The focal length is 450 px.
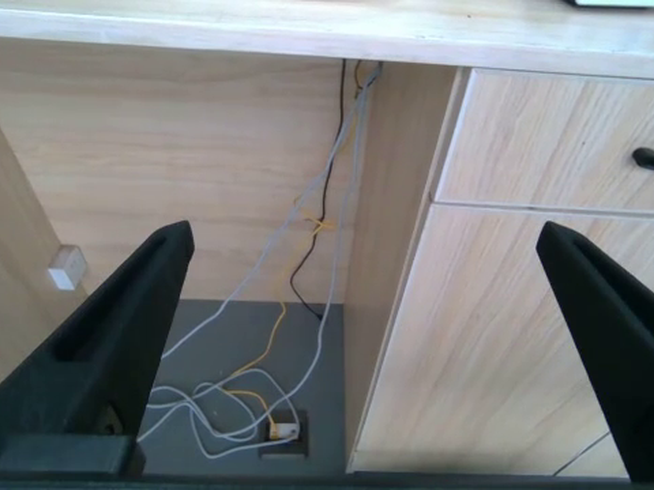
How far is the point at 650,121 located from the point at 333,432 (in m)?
0.978

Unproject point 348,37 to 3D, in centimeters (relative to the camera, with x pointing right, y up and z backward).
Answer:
(1.5, 14.6, -33.4)

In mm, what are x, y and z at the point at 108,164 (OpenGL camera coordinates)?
(-483, 178, -1049)

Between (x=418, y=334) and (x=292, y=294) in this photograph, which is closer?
(x=418, y=334)

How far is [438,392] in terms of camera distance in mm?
718

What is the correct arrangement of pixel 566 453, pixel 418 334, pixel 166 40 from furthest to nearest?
pixel 566 453 → pixel 418 334 → pixel 166 40

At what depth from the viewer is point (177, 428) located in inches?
44.68

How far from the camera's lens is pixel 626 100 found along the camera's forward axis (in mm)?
361

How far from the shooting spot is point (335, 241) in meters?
1.190

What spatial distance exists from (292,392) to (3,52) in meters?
0.943

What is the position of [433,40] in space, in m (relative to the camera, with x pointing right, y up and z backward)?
(0.076, 0.146, -0.335)

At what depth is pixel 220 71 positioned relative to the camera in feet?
2.923

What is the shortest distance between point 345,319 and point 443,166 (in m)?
0.890

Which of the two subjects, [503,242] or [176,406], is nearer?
[503,242]

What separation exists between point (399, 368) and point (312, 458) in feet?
1.828

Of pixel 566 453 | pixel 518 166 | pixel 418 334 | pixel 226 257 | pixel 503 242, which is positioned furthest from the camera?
pixel 226 257

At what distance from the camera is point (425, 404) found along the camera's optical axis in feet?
2.477

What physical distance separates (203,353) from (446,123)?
1050 mm

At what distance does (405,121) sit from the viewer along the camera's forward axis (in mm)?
547

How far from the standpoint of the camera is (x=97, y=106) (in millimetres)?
950

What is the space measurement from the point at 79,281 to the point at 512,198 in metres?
1.262

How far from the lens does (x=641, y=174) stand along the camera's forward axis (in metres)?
0.409
